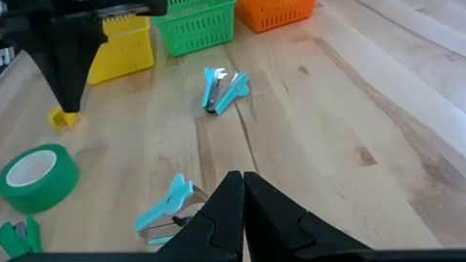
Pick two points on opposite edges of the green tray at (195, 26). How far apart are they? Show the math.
True span ≈ 10.0 cm
Opposite edges: (158, 27), (234, 4)
Span in the image = sqrt((234 - 158)^2 + (27 - 4)^2) = 79 px
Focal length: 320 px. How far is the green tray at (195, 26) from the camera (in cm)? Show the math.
Distance from the camera = focal length * true span / span in the image = 320 * 10.0 / 79 = 40.5 cm
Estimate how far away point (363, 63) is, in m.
0.331
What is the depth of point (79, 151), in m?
0.308
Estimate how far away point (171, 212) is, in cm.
19.0
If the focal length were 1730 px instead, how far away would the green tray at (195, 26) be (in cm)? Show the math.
Distance from the camera = focal length * true span / span in the image = 1730 * 10.0 / 79 = 219.0 cm
